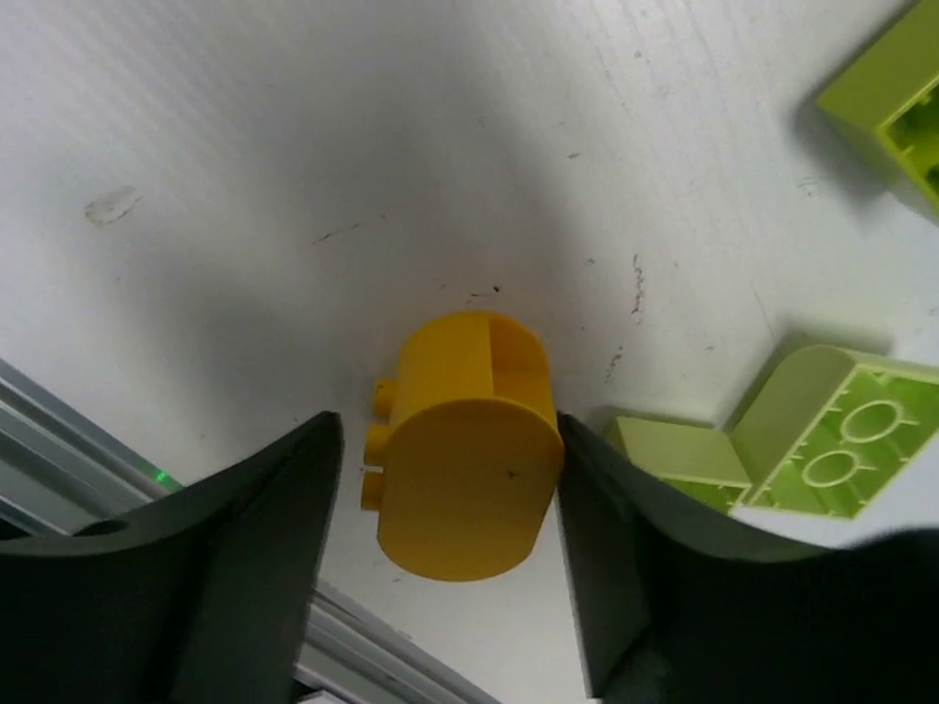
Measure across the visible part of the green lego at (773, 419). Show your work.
Physical span ≈ 3.6 cm
Endpoints: (769, 507), (776, 368)
Apparent span = √((776 - 769)² + (507 - 368)²) = 139 px
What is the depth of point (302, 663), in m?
0.237
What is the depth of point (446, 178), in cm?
11.5
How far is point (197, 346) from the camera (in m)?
0.140
